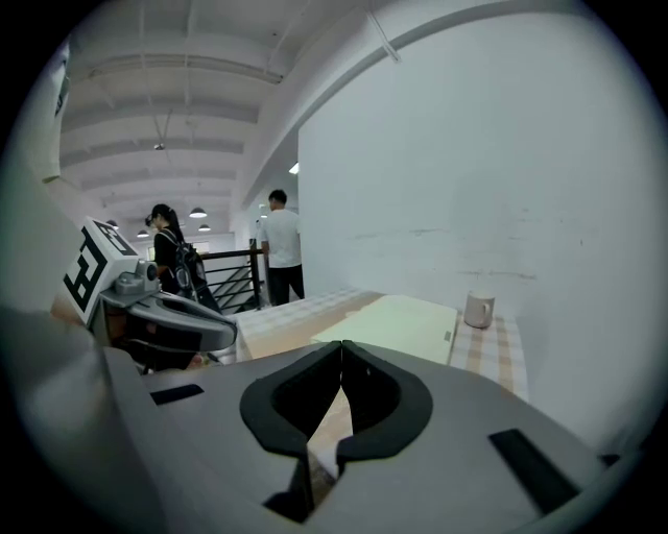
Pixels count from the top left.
Q1. What's the depth of point 362,128 in this frame? Tell me briefly.
A1. Measured from the camera, point 362,128 is 683 mm away.

Q2. Find the distance between point 457,269 and the camera. Tell me briefly.
A2. Point 457,269 sits 472 mm from the camera.

Q3. Point 283,252 and point 302,250: which is further from the camera? Answer in a sentence.
A3. Measured from the camera, the farther of point 283,252 and point 302,250 is point 283,252.

Q4. From the camera's point of view, which is nearer: point 359,190 or point 386,200? Answer in a sentence.
A4. Comparing point 359,190 with point 386,200, the nearer to the camera is point 386,200.

Q5. Estimate the distance from the camera to point 353,308. Tell me briefly.
A5. Point 353,308 lies at roughly 591 mm from the camera.

Q6. what's the real distance point 359,190 to point 302,250
Answer in a sentence.
A6. Taking depth into account, point 359,190 and point 302,250 are 720 mm apart.

Q7. Distance between point 353,308 and point 386,200 please
Answer in a sentence.
A7. The real-world distance between point 353,308 and point 386,200 is approximately 481 mm.

